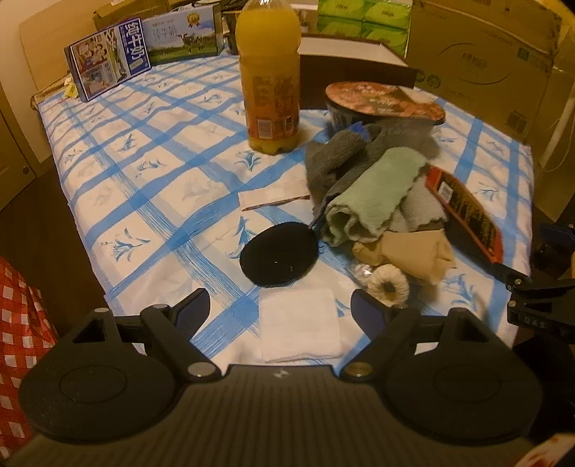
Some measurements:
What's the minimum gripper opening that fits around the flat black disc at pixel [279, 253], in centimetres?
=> ~8.8 centimetres.
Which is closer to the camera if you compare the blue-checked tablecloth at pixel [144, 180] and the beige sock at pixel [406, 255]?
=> The beige sock.
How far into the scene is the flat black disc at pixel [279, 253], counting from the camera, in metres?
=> ~0.282 metres.
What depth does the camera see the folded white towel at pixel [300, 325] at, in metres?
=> ~0.237 metres.
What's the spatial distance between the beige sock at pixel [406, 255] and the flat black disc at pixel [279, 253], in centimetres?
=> ~13.0 centimetres.
